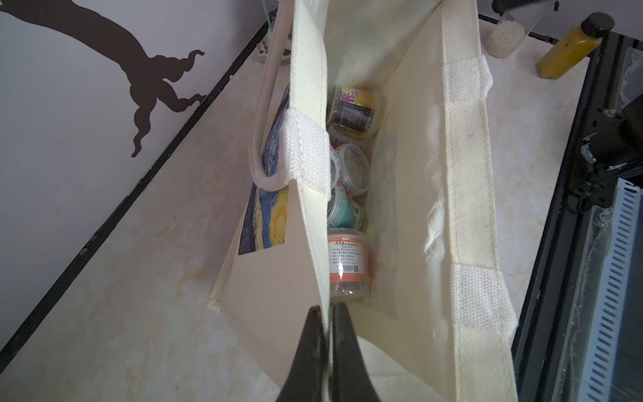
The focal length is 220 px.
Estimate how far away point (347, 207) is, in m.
0.288
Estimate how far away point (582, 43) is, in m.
0.423
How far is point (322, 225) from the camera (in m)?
0.103
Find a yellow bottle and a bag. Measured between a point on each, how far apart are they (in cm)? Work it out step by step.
Yellow bottle: at (583, 38), depth ~ 41.9 cm
Bag: at (434, 321), depth ~ 16.0 cm
Difference across the image ~ 54.4 cm
Depth difference = 41.9 - 16.0 = 25.9 cm
Distance = sqrt(difference across the image**2 + depth difference**2) = sqrt(54.4**2 + 25.9**2) = 60.3 cm
